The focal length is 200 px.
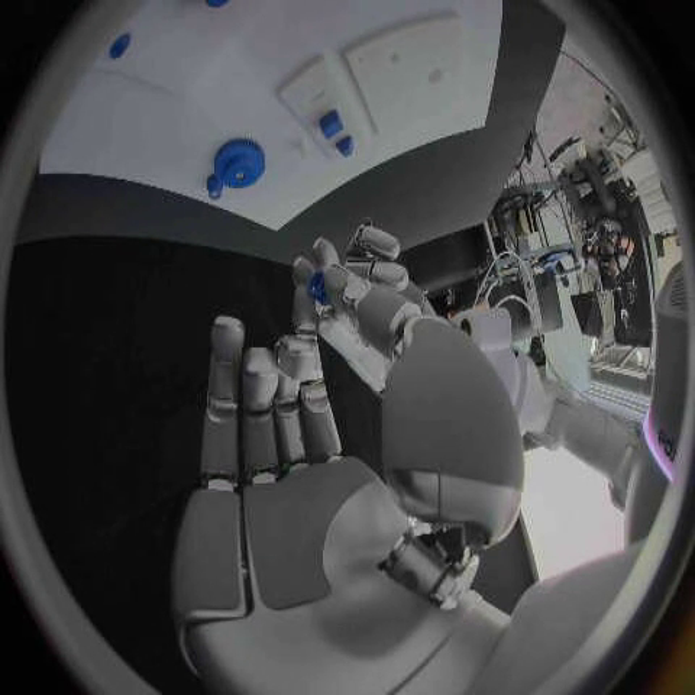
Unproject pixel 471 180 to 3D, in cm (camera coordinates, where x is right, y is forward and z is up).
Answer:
(27.6, 30.4, 28.7)

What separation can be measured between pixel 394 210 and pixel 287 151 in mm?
291

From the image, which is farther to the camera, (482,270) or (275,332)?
(482,270)

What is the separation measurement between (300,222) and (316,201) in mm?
61

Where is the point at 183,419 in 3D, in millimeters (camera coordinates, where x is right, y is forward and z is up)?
(-449, 427, -162)

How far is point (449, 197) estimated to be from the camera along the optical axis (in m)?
0.368

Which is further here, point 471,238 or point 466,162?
point 471,238

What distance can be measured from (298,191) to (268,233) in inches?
4.77

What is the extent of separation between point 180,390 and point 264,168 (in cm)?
53.6

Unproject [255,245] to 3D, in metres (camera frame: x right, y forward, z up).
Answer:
(-0.190, 0.379, 0.179)

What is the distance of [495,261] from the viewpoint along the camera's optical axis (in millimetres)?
956

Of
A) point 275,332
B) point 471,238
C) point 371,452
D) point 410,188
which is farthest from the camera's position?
point 371,452

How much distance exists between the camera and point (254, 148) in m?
0.159

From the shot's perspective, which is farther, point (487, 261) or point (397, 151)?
point (487, 261)

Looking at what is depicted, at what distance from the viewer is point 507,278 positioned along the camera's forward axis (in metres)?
1.008

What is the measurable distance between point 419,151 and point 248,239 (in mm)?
338

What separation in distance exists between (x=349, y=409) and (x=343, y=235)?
41.92 inches

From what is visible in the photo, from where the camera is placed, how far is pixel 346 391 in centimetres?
135.2

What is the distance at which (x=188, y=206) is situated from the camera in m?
0.199

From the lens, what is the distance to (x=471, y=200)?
15.05 inches

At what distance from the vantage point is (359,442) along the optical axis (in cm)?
141.7

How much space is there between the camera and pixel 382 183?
0.986 feet

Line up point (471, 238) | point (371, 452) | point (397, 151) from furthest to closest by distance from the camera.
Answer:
1. point (371, 452)
2. point (471, 238)
3. point (397, 151)
